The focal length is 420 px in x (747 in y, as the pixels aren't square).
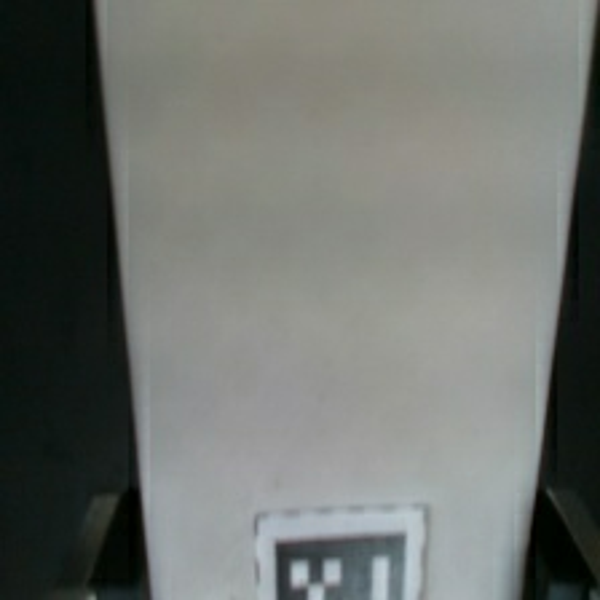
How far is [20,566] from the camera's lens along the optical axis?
0.23m

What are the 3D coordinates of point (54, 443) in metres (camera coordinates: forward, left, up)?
(0.226, 0.133, -0.044)

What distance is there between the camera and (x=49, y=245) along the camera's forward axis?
0.688 ft

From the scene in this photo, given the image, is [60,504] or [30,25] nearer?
[30,25]

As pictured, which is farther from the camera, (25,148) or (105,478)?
(105,478)

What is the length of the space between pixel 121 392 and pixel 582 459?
11.37 inches

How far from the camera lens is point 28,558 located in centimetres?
23.4

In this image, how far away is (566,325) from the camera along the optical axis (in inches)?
10.37

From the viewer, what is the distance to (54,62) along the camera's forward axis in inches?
7.77

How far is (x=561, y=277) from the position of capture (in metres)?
0.26

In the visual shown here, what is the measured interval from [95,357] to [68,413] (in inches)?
0.90

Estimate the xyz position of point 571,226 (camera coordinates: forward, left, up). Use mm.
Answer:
(254, -160, 23)

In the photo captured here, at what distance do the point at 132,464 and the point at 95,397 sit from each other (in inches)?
1.15

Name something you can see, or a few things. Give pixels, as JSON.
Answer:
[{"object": "panel", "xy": [336, 269]}, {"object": "tag", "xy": [341, 558]}]

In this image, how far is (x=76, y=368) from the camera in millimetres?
222

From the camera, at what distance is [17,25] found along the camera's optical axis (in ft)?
0.63

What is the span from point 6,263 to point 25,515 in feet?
0.26
